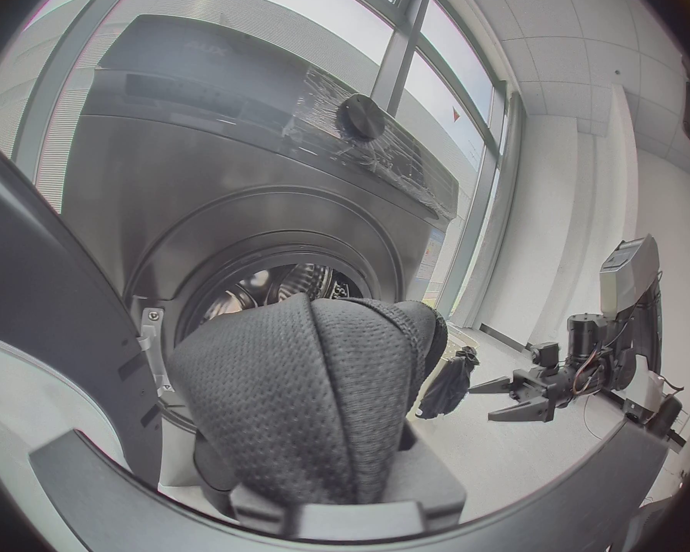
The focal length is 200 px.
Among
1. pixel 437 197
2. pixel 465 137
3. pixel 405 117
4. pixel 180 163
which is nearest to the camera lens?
pixel 180 163

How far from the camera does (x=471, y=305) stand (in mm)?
1886

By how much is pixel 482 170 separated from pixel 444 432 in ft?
7.348

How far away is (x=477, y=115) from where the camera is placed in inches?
50.44

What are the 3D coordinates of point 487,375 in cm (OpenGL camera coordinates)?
(103.5, -72.6, -117.4)

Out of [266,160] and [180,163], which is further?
[266,160]

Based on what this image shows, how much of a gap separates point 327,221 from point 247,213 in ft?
0.317

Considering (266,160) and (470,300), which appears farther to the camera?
(470,300)

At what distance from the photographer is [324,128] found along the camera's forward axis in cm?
18.1

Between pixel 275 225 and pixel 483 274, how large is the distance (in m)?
2.248

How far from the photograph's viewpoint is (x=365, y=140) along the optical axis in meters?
0.213

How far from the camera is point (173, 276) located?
16.5cm

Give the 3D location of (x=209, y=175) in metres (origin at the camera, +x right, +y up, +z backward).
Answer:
(-0.124, 0.092, -0.149)

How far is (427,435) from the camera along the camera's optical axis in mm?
643

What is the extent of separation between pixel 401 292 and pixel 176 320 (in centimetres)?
36.2

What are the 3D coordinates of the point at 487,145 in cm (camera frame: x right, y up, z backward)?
(150.6, 137.2, -158.6)

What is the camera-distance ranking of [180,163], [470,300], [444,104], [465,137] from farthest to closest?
1. [470,300]
2. [465,137]
3. [444,104]
4. [180,163]

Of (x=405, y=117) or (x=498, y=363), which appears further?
(x=498, y=363)

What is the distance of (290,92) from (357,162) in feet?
0.358

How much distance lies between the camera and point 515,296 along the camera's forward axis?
1760 millimetres

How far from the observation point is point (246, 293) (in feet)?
1.603

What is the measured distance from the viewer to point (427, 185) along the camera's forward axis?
0.306m

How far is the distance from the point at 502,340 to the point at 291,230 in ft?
8.441
